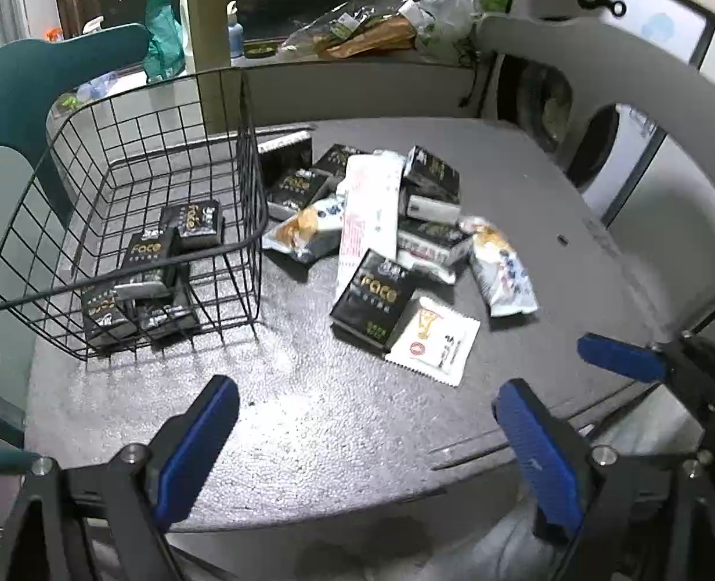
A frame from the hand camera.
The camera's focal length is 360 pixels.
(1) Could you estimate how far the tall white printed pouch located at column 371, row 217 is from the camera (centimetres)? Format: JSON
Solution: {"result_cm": 30.2}
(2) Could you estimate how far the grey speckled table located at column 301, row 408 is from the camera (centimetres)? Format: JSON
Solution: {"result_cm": 24.4}
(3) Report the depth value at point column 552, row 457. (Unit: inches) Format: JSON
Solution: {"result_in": 2.8}
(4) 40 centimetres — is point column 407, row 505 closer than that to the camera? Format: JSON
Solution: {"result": false}
